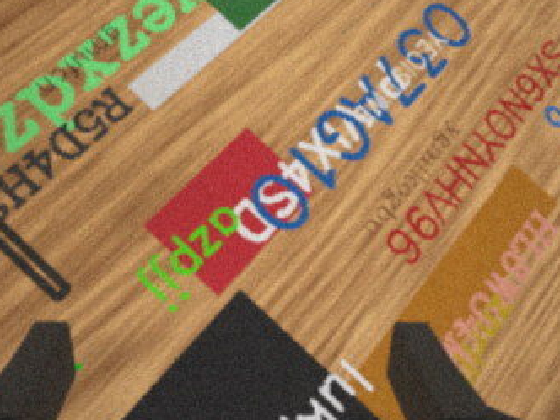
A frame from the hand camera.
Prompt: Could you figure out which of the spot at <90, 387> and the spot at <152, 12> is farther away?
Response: In terms of distance to the camera, between the spot at <90, 387> and the spot at <152, 12> the larger belongs to the spot at <152, 12>.

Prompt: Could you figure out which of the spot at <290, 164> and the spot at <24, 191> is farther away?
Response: In terms of distance to the camera, between the spot at <290, 164> and the spot at <24, 191> the larger belongs to the spot at <290, 164>.

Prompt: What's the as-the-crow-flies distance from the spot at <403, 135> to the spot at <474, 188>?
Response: The Euclidean distance from the spot at <403, 135> to the spot at <474, 188> measures 34 mm.

